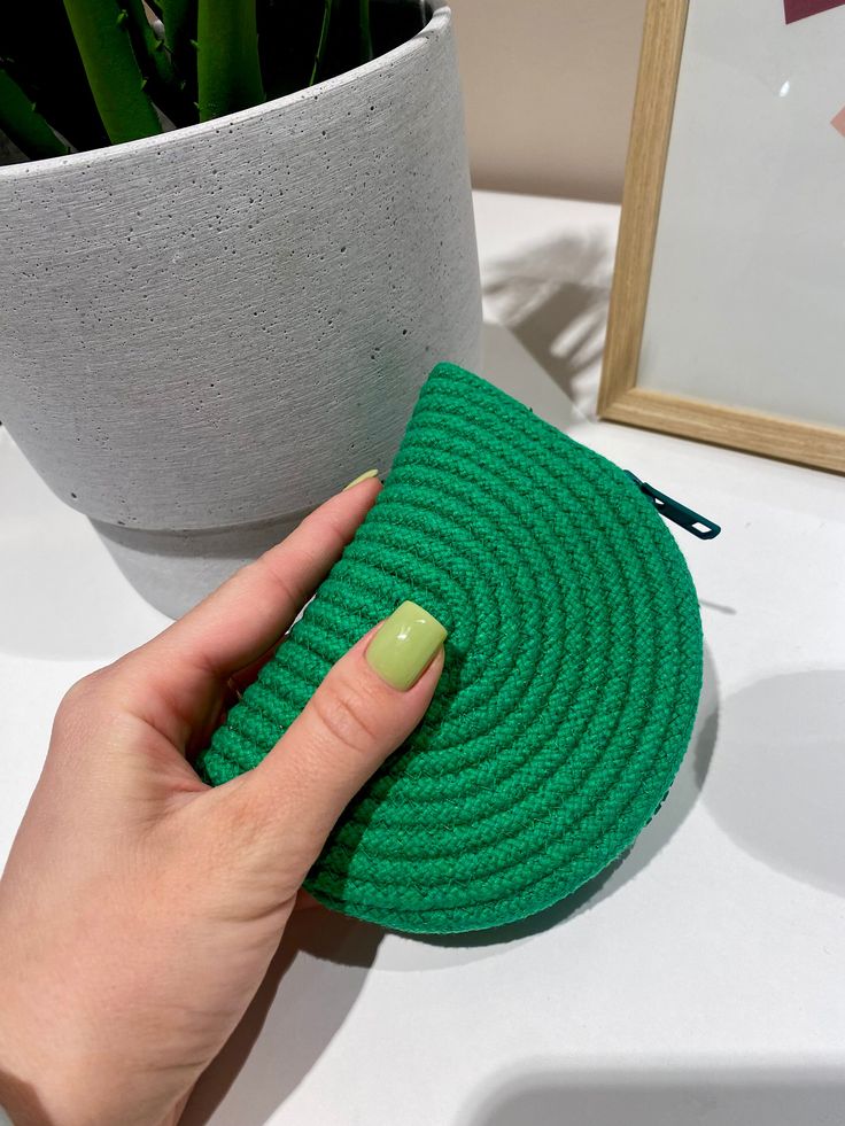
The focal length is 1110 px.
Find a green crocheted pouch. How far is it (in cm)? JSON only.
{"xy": [510, 673], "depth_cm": 24.5}
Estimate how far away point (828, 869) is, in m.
0.273
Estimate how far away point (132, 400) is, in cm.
25.1
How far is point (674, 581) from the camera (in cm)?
26.4
